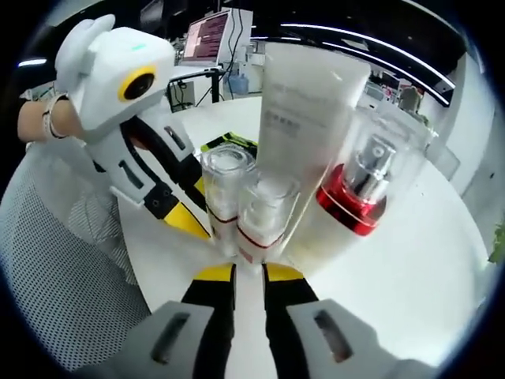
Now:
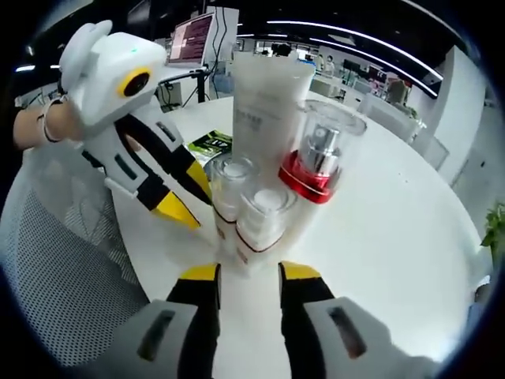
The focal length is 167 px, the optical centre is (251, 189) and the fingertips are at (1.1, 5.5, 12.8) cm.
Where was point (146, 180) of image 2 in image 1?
[153, 189]
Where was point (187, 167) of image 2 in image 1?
[195, 180]
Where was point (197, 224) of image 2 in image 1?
[207, 236]
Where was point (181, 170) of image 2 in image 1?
[189, 182]
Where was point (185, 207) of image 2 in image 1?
[195, 218]
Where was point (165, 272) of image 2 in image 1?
[168, 278]
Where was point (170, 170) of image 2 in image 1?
[179, 181]
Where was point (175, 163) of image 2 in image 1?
[183, 174]
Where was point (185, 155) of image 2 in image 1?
[194, 167]
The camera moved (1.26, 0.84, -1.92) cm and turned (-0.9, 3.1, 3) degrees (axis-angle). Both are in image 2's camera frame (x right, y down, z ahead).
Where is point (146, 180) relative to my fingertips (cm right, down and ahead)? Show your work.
Same point in image 1: (153, 189)
Lens distortion: too large to triangulate
Depth by eye ≈ 11.6 cm
Right of the camera ≈ -8.5 cm
Down from the camera ≈ -0.7 cm
From the fingertips = (right, down, depth) − fingertips = (-8.5, -0.7, 11.6) − (1.1, 5.5, 12.8) = (-9.6, -6.2, -1.2) cm
Between the fingers? no
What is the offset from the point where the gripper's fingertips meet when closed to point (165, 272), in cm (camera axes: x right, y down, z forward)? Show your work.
Same point in image 1: (168, 278)
Lens distortion: too large to triangulate
Depth by eye ≈ 15.6 cm
Right of the camera ≈ -9.9 cm
Down from the camera ≈ 9.6 cm
From the fingertips = (right, down, depth) − fingertips = (-9.9, 9.6, 15.6) − (1.1, 5.5, 12.8) = (-11.0, 4.1, 2.8) cm
Between the fingers? no
